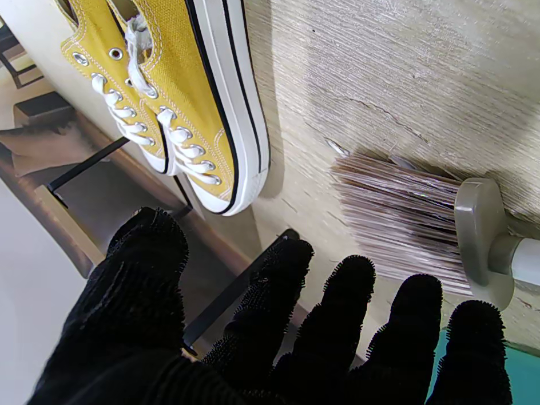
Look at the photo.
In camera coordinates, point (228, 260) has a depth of 56 cm.
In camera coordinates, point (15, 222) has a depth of 59 cm.
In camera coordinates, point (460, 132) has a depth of 13 cm.
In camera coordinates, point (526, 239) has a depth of 12 cm.
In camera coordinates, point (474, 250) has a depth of 13 cm.
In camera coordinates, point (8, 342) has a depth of 47 cm.
